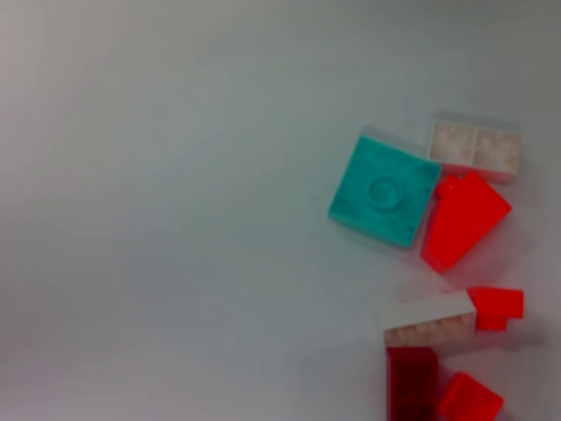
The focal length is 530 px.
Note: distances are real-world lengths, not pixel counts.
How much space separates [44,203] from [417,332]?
14.8 cm

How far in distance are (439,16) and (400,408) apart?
0.151m

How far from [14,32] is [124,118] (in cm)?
6.3

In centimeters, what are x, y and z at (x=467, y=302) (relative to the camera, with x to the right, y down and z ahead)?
(6.2, 3.0, 18.3)

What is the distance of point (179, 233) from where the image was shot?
0.662 feet

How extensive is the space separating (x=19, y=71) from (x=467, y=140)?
0.592ft

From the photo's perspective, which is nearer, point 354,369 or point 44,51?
point 354,369

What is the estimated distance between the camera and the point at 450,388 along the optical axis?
0.590 feet

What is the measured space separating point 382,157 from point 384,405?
8.7 centimetres

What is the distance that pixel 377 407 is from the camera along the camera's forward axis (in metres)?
0.185

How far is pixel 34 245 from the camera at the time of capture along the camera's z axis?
0.204 metres

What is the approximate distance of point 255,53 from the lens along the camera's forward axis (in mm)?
216

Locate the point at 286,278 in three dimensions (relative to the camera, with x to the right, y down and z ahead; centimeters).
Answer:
(0.0, 2.4, 19.6)

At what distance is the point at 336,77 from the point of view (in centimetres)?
21.2

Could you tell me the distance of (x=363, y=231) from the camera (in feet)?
0.637

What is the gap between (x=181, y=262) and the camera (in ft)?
0.654

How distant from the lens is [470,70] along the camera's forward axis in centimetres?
21.0

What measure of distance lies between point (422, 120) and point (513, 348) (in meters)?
0.089

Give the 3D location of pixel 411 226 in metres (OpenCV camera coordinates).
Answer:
(0.045, 0.005, 0.189)

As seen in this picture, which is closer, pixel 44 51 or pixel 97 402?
pixel 97 402
